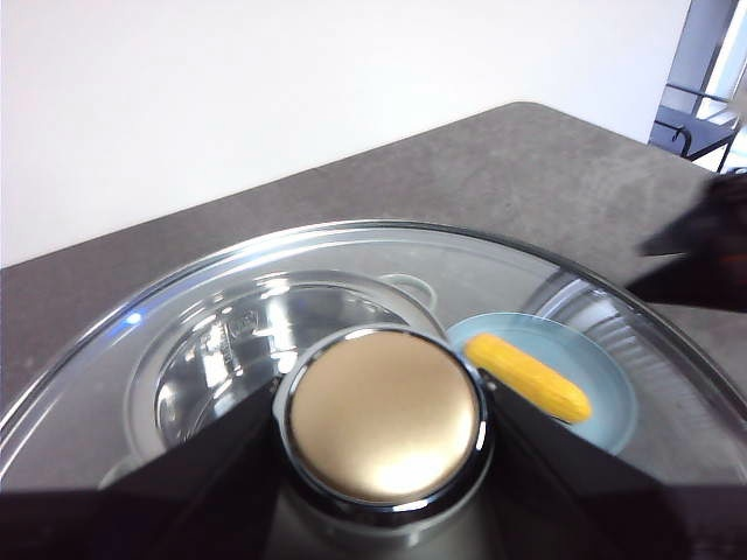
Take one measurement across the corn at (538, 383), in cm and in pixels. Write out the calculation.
Real size: about 13.6 cm
Edges: (470, 338), (589, 416)
Size in the image = sqrt((589 - 470)^2 + (416 - 338)^2) = 142 px
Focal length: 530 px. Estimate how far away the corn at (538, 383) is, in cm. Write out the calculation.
Depth = focal length * real size / size in the image = 530 * 13.6 / 142 = 50.8 cm
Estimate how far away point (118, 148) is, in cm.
72.8
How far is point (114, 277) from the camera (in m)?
0.698
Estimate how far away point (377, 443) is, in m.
0.092
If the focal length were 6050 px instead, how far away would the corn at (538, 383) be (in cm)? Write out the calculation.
Depth = focal length * real size / size in the image = 6050 * 13.6 / 142 = 579.4 cm
